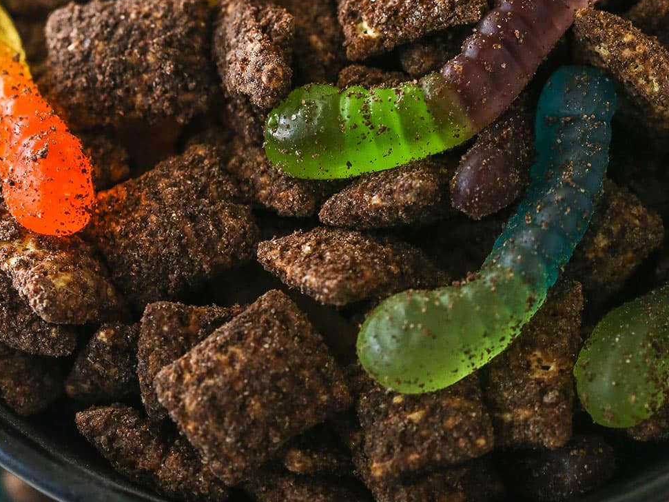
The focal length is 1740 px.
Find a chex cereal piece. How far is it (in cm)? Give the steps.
Location: (251, 386)
Edges: (187, 438), (318, 336)
Apparent size = sqrt((318 - 187)**2 + (438 - 336)**2) = 166 px
True size ~ 2.0 cm
Distance from the camera = focal length * true size / apparent size = 1740 * 2.0 / 166 = 21.0 cm
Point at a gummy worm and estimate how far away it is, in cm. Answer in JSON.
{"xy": [459, 85], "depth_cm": 21.4}
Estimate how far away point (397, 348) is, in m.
0.208
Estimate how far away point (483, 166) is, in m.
0.215
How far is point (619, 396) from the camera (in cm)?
21.3
